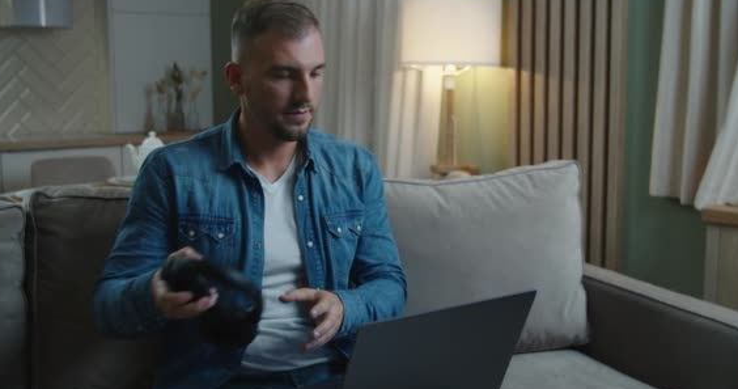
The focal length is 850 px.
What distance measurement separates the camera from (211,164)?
1583 mm

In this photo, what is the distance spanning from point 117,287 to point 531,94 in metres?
2.17

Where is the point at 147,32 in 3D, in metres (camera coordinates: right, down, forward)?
(-1.37, -1.00, 5.25)

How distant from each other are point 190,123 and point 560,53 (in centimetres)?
291

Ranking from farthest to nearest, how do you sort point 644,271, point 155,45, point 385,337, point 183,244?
point 155,45
point 644,271
point 183,244
point 385,337

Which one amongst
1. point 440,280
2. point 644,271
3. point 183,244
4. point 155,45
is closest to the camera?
point 183,244

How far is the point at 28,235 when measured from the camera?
1.70 metres

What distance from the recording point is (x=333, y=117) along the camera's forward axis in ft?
13.9

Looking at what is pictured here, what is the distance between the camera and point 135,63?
17.2ft

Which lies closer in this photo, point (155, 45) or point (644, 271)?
point (644, 271)

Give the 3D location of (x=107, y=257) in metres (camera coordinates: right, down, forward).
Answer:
(-0.51, 0.12, 1.65)

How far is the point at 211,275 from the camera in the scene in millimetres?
1158

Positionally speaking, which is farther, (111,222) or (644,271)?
(644,271)

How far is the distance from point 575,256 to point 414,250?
16.1 inches

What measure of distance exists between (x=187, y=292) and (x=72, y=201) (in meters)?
0.64

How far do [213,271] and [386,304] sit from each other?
508 mm

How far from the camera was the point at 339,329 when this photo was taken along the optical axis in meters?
1.45

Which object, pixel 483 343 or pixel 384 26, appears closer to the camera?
pixel 483 343

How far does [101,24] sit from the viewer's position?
5.15 metres

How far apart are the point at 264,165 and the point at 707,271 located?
132 cm

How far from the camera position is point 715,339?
169 centimetres

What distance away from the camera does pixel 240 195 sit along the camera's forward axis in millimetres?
1570

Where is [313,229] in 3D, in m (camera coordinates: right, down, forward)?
(-0.11, 0.07, 1.61)
